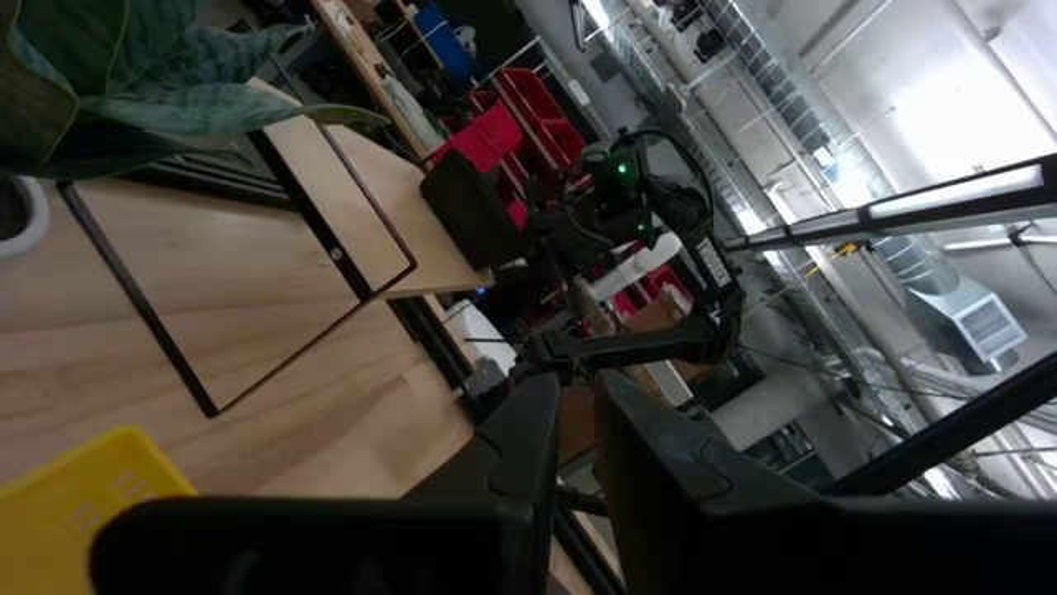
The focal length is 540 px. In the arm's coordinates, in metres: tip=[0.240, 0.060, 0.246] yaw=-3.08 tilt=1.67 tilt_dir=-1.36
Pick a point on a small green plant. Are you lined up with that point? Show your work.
Small green plant: at (93, 73)
Spot straight below the gripper: below the image
Gap right in the image ~ -0.175 m
Gap up in the image ~ 0.106 m
Image right, in the arm's axes = (cos(yaw), sin(yaw)) = (cos(-3.08), sin(-3.08)) = (-0.998, -0.062)
Image up, in the arm's axes = (-sin(yaw), cos(yaw)) = (0.062, -0.998)
Move = gap right * image right + gap up * image up = -0.175 * (-0.998, -0.062) + 0.106 * (0.062, -0.998) = (0.181, -0.095) m
New position = tip + move = (0.240, 0.060) + (0.181, -0.095) = (0.421, -0.035) m
Length of the move = sqrt(0.181**2 + (-0.095)**2) = 0.204 m
Lined up (within 0.02 m)? 0.204 >= 0.02, so no
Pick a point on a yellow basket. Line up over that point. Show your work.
Yellow basket: at (116, 473)
Spot straight below the gripper: below the image
Gap right in the image ~ -0.051 m
Gap up in the image ~ 0.124 m
Image right, in the arm's axes = (cos(yaw), sin(yaw)) = (cos(-3.08), sin(-3.08)) = (-0.998, -0.062)
Image up, in the arm's axes = (-sin(yaw), cos(yaw)) = (0.062, -0.998)
Move = gap right * image right + gap up * image up = -0.051 * (-0.998, -0.062) + 0.124 * (0.062, -0.998) = (0.059, -0.121) m
New position = tip + move = (0.240, 0.060) + (0.059, -0.121) = (0.299, -0.061) m
Length of the move = sqrt(0.059**2 + (-0.121)**2) = 0.135 m
Lined up before moving (within 0.02 m)? 0.135 >= 0.02, so no
